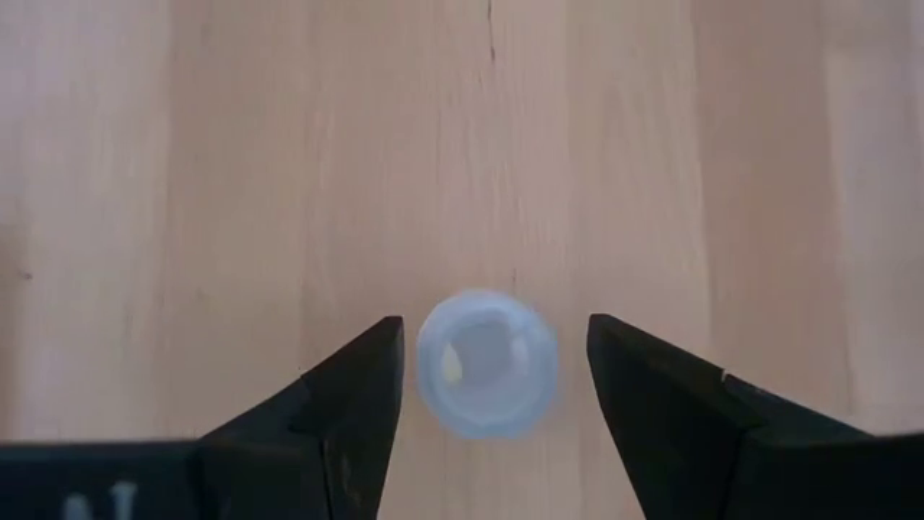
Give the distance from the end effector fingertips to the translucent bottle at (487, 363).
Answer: Around 5.2 cm.
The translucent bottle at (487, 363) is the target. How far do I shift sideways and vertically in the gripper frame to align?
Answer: Left 0.2 cm, down 3.3 cm.
